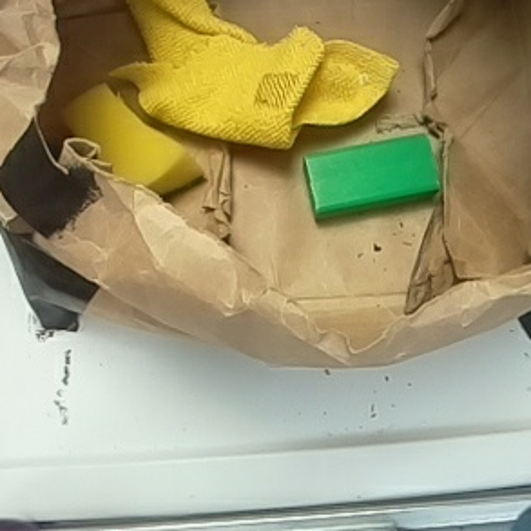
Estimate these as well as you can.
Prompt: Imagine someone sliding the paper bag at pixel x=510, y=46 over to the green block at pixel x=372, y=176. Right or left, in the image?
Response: left

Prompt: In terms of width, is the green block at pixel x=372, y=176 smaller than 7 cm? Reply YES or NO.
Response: YES

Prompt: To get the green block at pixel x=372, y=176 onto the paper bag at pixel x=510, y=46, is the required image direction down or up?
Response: up

